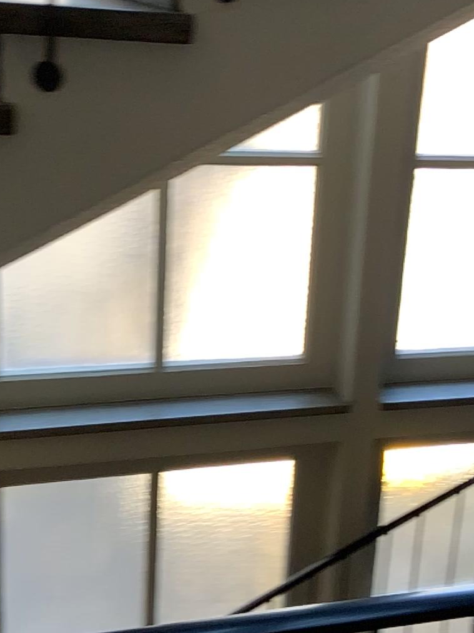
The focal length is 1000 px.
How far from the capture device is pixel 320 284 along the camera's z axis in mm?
4077

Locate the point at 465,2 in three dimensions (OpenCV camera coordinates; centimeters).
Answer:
(43, -58, 181)

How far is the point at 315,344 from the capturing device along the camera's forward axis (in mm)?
4139

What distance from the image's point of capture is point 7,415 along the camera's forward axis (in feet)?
12.8

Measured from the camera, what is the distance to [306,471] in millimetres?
4251

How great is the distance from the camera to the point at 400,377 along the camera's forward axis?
422 centimetres

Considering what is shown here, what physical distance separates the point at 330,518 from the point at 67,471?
3.79 ft

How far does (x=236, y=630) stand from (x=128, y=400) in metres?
2.92

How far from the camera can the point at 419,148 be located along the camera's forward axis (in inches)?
155

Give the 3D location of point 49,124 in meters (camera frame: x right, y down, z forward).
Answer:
(-0.31, -0.32, 1.69)

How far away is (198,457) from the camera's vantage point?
13.2ft

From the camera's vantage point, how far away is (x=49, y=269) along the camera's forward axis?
3921mm

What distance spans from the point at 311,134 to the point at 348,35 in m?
2.14

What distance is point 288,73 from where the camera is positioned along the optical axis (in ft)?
5.79

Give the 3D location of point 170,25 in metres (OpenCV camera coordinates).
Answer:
(-0.11, -0.49, 1.68)
